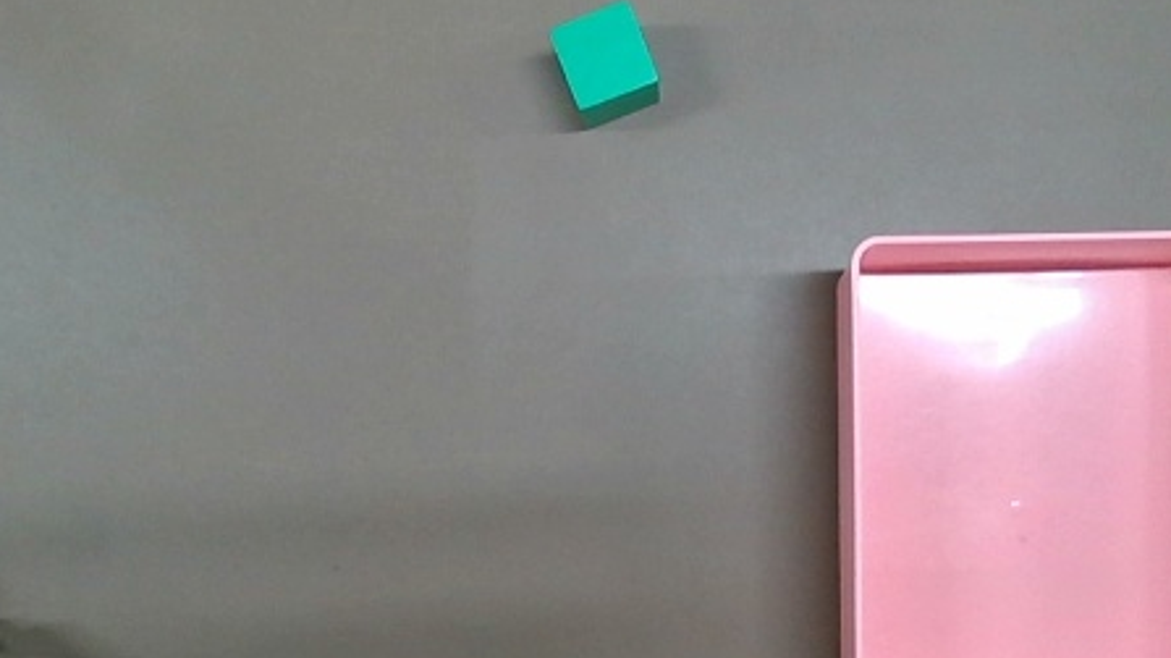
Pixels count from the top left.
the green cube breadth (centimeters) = 5.1
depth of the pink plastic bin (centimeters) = 63.6
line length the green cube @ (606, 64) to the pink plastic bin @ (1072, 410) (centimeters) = 35.4
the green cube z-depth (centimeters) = 57.7
